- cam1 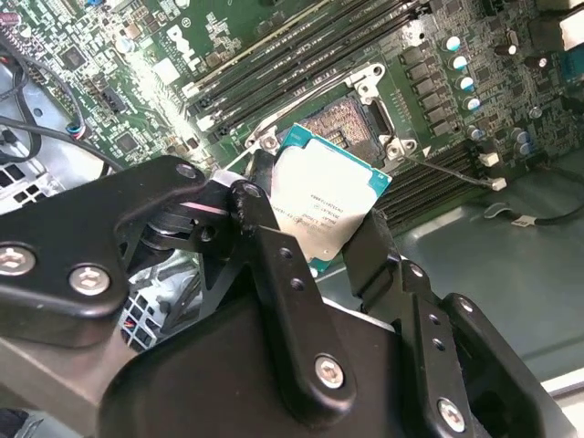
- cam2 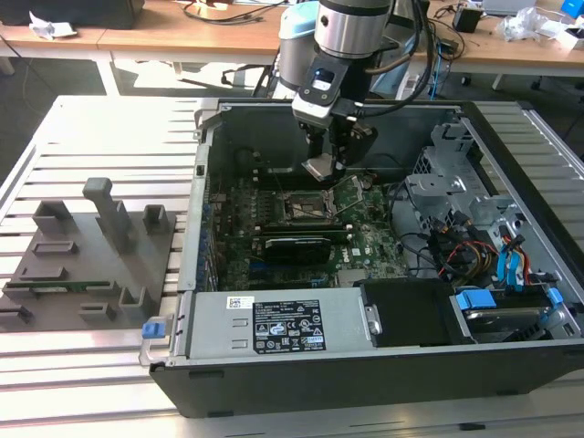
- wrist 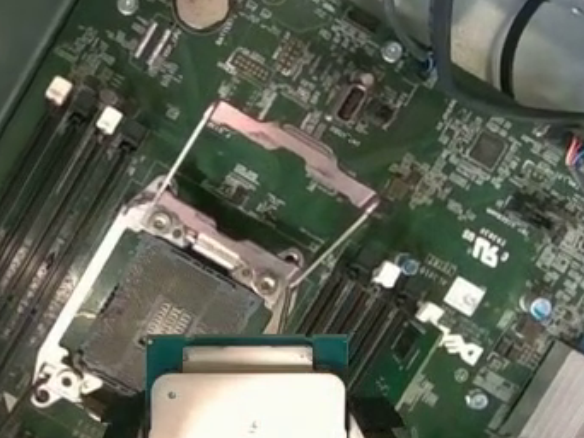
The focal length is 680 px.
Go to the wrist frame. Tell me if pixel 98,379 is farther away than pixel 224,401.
yes
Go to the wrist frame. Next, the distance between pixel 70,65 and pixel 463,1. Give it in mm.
159 millimeters
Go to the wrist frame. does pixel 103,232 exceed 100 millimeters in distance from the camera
yes
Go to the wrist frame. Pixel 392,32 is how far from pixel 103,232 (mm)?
135 millimeters
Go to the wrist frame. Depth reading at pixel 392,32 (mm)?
261 millimeters
